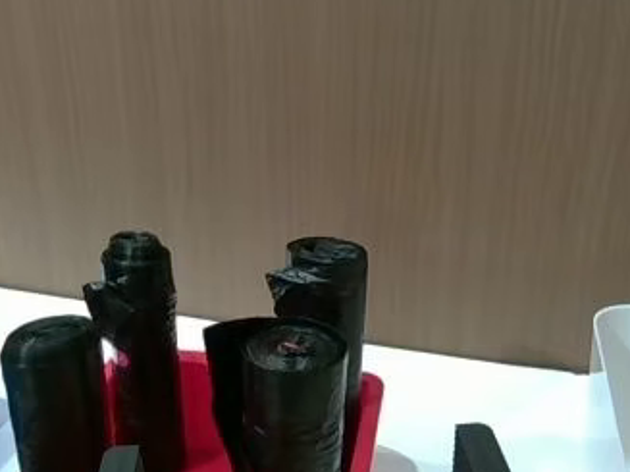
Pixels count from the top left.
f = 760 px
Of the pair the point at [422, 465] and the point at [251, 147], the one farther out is the point at [251, 147].
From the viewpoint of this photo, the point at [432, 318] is 0.637m away.
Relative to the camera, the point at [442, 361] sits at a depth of 0.637m.
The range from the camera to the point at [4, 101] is 0.668m.
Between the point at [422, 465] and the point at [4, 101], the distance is 0.472m.
